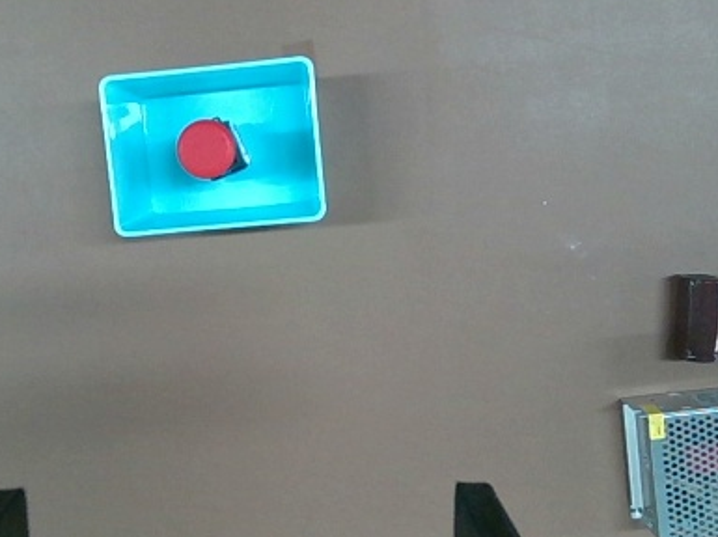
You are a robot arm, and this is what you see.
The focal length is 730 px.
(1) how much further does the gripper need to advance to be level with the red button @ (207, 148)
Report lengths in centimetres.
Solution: 32.1 centimetres.
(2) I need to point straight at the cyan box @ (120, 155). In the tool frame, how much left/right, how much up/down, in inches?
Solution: Left by 4.4 inches, up by 3.3 inches.
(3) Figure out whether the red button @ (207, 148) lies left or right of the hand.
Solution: Left.
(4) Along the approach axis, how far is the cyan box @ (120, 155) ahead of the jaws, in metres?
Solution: 0.357 metres.
